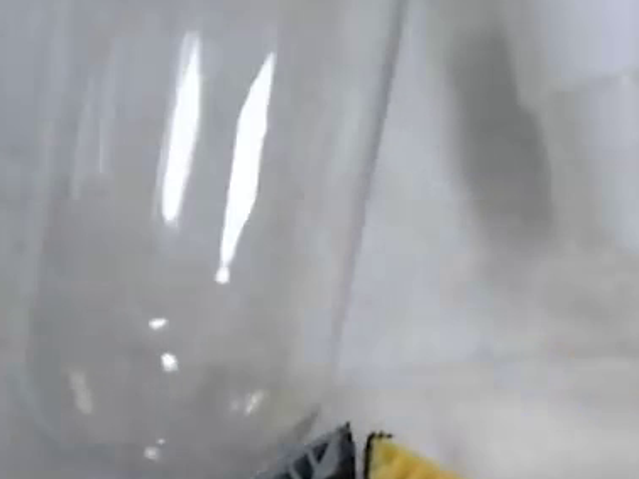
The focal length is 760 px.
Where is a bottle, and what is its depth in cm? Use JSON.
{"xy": [222, 56], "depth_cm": 12.2}
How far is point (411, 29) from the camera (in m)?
0.121
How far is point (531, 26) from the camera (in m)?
0.104
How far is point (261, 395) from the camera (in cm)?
13.1
